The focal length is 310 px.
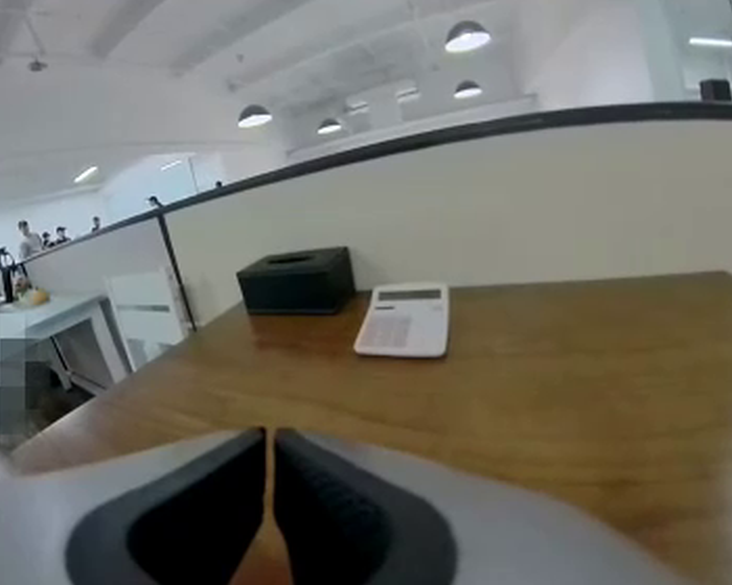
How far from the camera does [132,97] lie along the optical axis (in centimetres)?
316.3

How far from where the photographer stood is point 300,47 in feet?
13.141

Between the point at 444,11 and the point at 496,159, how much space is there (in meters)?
5.108

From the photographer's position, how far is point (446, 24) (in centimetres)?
403.0

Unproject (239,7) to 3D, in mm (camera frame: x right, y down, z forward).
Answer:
(-1345, -3601, 2858)

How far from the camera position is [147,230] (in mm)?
806

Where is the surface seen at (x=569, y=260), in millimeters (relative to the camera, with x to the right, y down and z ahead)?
(355, -51, 532)

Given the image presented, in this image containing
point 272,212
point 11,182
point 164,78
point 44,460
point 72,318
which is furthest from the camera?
point 164,78

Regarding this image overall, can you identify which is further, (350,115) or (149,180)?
(350,115)

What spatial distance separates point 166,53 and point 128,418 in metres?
5.063

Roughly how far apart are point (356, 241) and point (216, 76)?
5.378 meters

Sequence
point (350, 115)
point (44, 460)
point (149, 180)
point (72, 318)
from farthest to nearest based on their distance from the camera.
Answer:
point (350, 115)
point (149, 180)
point (72, 318)
point (44, 460)

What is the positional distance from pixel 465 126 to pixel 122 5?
4211 mm

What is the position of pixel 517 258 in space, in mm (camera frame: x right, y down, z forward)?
(267, -57, 557)

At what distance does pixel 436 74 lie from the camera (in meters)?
4.882

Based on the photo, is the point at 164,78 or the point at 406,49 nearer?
the point at 164,78

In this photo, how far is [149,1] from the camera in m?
2.131

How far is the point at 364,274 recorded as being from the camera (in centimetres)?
64.9

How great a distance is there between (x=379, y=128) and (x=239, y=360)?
19.845 feet

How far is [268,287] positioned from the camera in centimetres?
58.6

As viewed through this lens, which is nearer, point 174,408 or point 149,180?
point 174,408

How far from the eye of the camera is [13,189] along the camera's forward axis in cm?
240.8

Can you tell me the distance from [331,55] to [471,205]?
5249 millimetres
